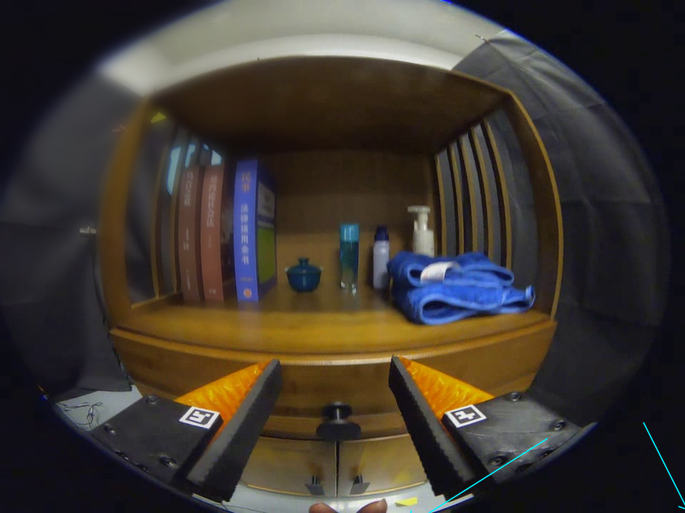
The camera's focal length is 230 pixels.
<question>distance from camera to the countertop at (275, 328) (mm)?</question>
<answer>About 237 millimetres from the camera.</answer>
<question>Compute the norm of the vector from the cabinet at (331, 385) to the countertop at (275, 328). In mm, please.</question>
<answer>101 millimetres</answer>
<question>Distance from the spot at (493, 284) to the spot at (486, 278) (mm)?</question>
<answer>Straight line: 13 millimetres.</answer>
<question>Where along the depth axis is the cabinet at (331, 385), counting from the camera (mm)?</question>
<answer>The depth is 165 millimetres.</answer>
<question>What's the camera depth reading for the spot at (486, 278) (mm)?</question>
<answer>The spot at (486, 278) sits about 253 millimetres away.</answer>
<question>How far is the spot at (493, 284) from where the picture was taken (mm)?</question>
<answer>Its depth is about 246 millimetres.</answer>
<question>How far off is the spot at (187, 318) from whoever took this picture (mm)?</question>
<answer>About 244 millimetres from the camera.</answer>
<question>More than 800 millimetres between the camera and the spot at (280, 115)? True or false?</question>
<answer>false</answer>
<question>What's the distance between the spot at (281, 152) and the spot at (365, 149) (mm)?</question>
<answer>Around 204 millimetres, point to point.</answer>
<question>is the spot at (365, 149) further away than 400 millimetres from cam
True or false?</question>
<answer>true</answer>
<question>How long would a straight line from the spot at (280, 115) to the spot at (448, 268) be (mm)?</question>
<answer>Close to 394 millimetres.</answer>
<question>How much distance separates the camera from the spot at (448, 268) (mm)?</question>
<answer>The depth is 259 millimetres.</answer>
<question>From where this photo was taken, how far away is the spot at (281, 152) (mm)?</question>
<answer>Depth: 511 millimetres.</answer>
